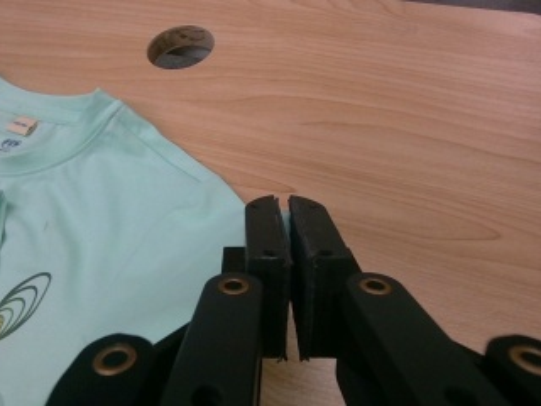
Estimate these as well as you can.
I'd like the distance from the camera to the spot at pixel 29,122. Give it in cm. Answer: 22.5
Where along the depth axis is the spot at pixel 366,351, counting from the camera (cm)? Answer: 6.2
i need the depth for the spot at pixel 147,32
Give it in cm. Answer: 27.1
How far apart, point to point, are the spot at pixel 107,205 and the spot at pixel 161,134 (cm)? Answer: 5.3
